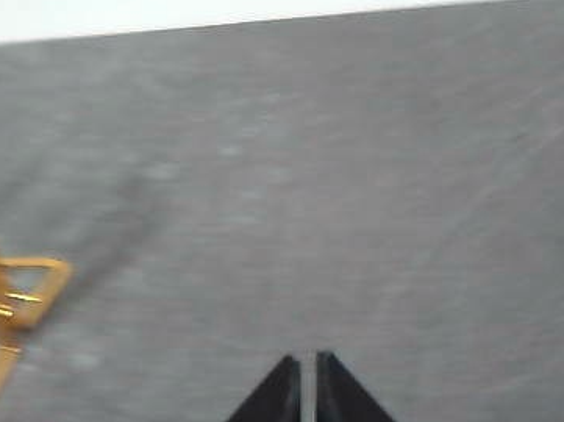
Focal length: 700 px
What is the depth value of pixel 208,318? 334 millimetres
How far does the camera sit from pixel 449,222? 370 millimetres
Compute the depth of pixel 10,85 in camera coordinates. 652 millimetres
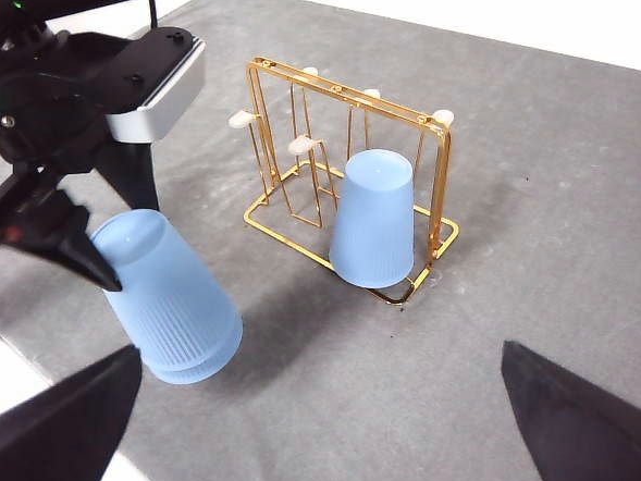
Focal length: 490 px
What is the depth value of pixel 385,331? 470 millimetres
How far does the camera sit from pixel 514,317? 464 millimetres
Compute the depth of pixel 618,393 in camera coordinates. 406 millimetres
